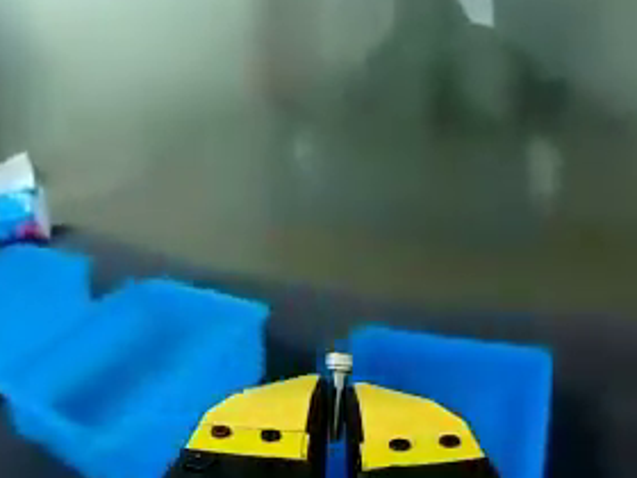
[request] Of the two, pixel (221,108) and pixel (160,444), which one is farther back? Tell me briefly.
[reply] Pixel (221,108).
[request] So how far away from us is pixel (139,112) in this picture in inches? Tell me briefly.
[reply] Depth: 20.6 inches.
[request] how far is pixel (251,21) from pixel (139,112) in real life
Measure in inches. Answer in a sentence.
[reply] It comes to 7.3 inches.
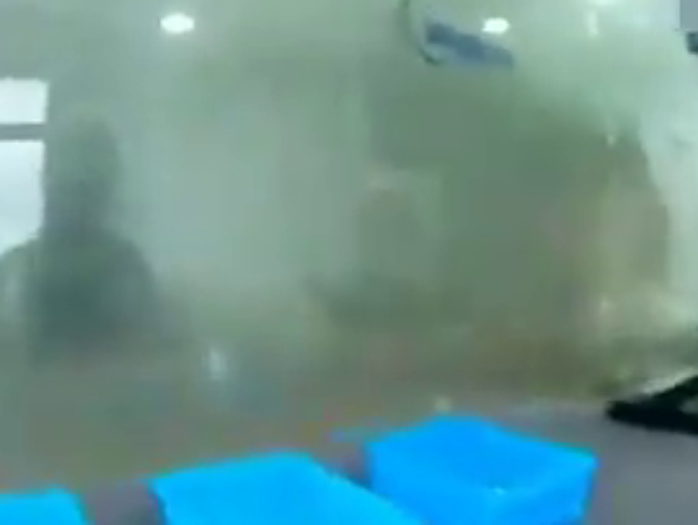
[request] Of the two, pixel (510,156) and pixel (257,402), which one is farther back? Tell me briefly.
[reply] Pixel (510,156).
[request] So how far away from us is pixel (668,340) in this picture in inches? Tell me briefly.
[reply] Depth: 42.4 inches.
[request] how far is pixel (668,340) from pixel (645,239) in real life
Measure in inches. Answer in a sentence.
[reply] It comes to 10.0 inches.
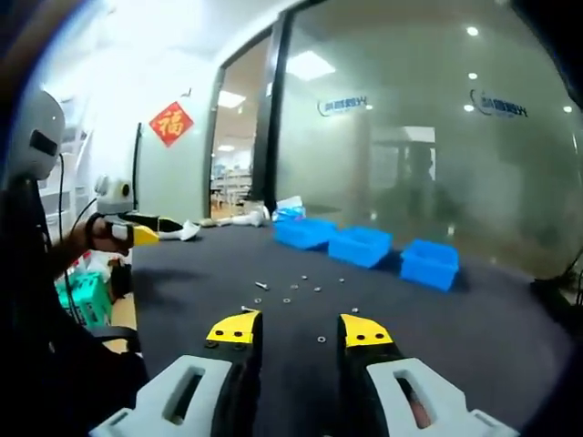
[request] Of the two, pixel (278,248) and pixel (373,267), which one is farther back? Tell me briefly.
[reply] Pixel (278,248).
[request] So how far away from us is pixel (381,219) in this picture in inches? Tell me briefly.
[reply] Depth: 25.8 inches.
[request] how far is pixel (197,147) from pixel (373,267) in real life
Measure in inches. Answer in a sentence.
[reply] It comes to 70.0 inches.
